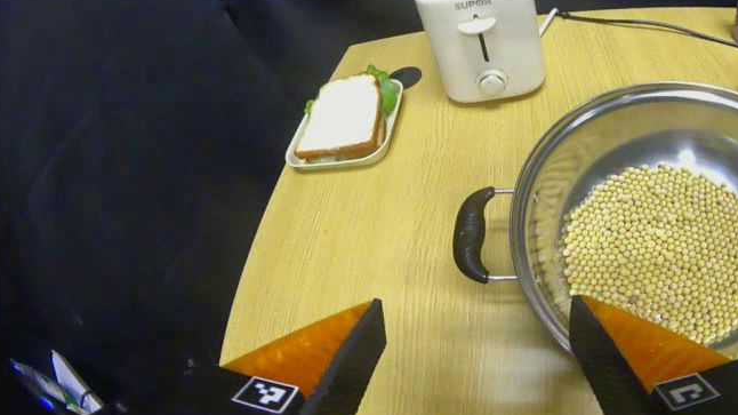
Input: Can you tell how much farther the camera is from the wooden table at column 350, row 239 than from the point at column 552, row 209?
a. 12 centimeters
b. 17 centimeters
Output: a.
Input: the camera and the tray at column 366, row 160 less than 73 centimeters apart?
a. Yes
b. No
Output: a.
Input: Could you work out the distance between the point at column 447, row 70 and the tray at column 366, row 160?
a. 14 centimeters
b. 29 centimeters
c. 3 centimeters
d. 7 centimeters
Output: a.
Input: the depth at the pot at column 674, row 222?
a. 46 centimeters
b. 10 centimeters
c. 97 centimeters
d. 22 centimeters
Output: d.
